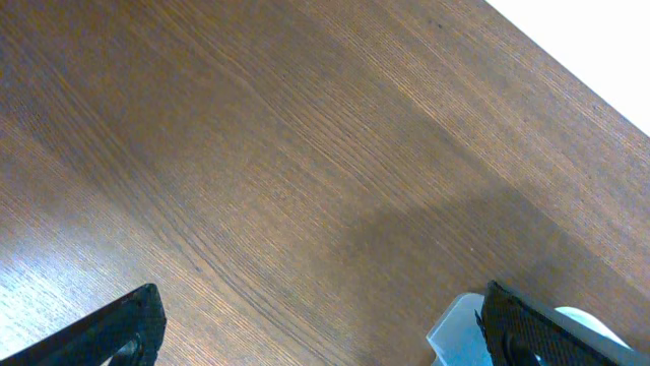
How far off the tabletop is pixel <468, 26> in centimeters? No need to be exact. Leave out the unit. 0
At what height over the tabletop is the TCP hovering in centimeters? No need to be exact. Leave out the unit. 24
